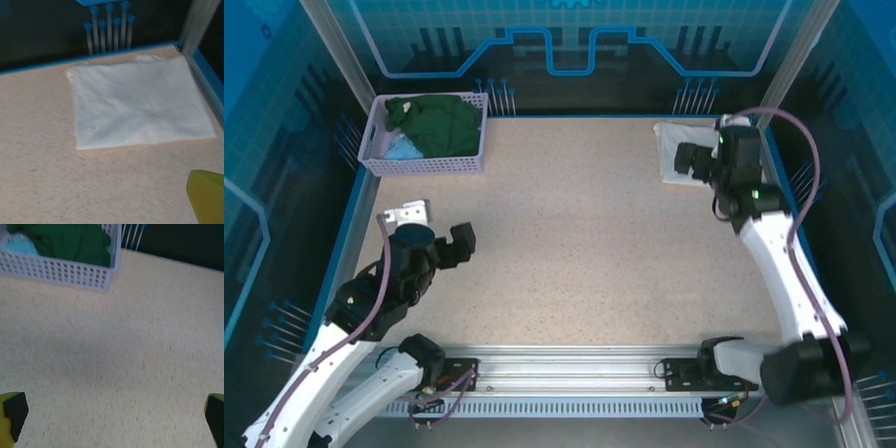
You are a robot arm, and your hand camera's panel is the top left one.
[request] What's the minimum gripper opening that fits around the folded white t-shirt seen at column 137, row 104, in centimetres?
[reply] 29.0 cm
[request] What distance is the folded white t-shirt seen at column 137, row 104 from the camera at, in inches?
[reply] 17.2 in
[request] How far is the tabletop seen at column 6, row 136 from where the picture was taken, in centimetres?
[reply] 42.8 cm
